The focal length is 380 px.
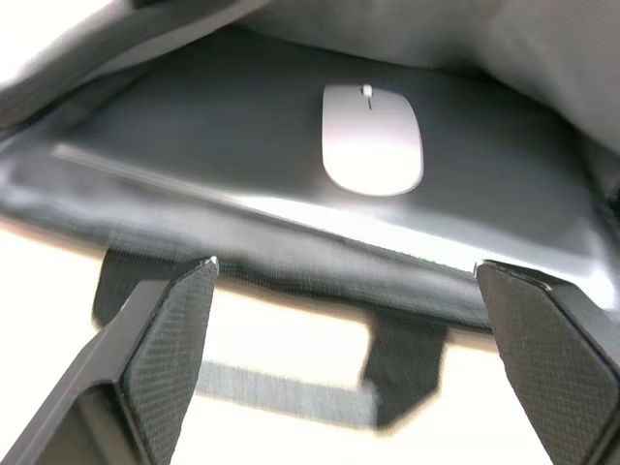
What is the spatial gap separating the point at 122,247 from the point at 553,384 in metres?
0.16

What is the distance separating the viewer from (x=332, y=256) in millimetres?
179

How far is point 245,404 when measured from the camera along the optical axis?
0.14 metres

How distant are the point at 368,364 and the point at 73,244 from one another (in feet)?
0.47

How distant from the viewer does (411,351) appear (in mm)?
158

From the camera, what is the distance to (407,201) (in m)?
0.20

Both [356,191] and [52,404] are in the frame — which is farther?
[356,191]

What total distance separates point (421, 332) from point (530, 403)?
0.271 feet

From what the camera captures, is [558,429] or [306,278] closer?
[558,429]

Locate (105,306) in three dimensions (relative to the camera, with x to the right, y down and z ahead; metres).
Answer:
(-0.083, 0.032, 0.156)

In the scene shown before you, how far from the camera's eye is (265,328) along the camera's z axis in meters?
0.16

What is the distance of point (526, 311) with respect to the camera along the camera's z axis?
8.3 cm

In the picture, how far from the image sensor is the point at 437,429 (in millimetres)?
137

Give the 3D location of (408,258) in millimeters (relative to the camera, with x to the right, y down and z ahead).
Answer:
(48, 13, 180)

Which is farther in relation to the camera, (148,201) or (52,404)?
(148,201)

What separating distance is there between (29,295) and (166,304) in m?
0.13

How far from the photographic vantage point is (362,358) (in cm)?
15.6

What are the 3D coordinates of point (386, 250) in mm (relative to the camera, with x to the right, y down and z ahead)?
(37, 10, 182)

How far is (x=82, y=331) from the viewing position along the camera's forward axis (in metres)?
0.16

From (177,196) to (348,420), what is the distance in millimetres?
124

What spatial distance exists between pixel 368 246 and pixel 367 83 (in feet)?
0.46
